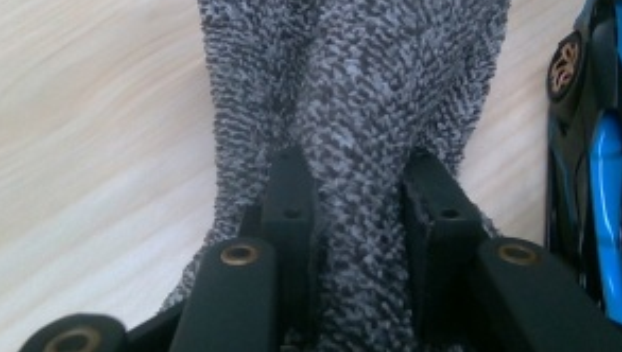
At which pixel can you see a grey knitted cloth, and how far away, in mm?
(366, 58), 83 mm

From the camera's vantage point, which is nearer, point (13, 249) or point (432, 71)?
point (432, 71)

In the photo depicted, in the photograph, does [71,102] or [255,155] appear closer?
[255,155]

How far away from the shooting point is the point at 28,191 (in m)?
0.147

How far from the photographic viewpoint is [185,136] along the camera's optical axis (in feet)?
0.505

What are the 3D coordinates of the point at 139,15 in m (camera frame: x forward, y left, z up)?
(0.167, 0.064, 0.059)

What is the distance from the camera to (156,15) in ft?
0.548

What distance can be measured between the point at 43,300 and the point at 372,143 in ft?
0.376

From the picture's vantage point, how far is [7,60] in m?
0.160

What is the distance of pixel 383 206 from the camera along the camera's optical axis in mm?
83

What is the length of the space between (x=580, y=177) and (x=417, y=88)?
0.257 ft

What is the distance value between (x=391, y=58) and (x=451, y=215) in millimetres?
30

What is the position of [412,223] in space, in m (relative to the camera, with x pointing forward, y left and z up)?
(0.079, -0.017, -0.008)

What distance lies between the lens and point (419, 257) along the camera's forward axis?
0.077 meters

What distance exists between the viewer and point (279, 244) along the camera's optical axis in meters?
0.072

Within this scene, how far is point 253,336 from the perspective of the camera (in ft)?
0.178

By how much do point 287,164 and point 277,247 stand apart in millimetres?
21
